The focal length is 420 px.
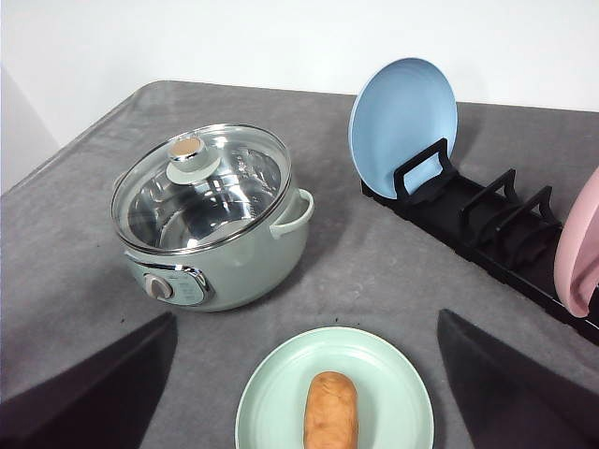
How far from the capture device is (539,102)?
775 mm

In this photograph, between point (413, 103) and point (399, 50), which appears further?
point (399, 50)

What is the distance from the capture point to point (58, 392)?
0.263ft

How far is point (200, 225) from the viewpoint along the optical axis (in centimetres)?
64.0

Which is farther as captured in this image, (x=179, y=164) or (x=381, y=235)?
(x=381, y=235)

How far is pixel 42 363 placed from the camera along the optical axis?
1.859 ft

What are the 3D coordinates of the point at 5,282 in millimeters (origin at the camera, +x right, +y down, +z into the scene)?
(-490, 97, 688)

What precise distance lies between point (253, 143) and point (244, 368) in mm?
302

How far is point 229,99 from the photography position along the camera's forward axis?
1.00m

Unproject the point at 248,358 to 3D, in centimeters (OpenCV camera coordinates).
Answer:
(-7.3, 16.6, 52.0)

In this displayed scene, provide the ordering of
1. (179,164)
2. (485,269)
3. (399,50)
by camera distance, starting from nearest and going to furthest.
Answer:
(179,164) < (485,269) < (399,50)

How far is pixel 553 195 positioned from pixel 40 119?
1.64 meters

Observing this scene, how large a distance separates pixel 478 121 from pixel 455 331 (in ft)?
2.46

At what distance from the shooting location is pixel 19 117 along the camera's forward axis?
145.8 centimetres

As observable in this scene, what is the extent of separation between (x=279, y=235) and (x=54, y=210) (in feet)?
1.76

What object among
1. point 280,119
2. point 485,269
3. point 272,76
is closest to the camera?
point 485,269

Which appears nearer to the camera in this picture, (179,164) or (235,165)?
(179,164)

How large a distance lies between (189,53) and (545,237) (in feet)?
2.91

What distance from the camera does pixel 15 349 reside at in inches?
23.23

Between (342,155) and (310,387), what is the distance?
0.45m

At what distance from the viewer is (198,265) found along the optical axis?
1.583 ft

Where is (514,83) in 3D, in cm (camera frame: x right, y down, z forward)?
(37.4, -25.3, 77.1)

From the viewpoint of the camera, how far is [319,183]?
73.1cm
